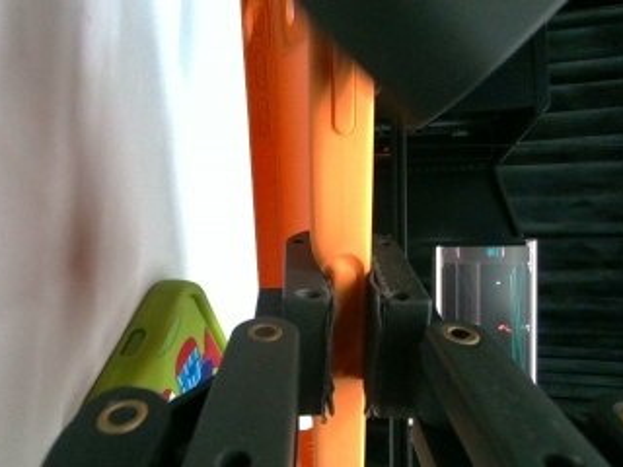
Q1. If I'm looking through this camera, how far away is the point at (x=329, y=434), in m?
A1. The point at (x=329, y=434) sits about 0.086 meters away.

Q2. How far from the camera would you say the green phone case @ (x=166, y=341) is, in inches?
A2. 5.9 inches from the camera.

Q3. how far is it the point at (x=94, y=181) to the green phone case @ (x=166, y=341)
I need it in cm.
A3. Looks like 6.1 centimeters.

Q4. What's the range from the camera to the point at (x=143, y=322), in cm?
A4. Close to 14.8 centimeters.

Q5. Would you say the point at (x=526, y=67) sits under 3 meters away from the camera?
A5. yes

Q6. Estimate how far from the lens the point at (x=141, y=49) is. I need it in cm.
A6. The camera is 15.9 centimeters from the point at (x=141, y=49).

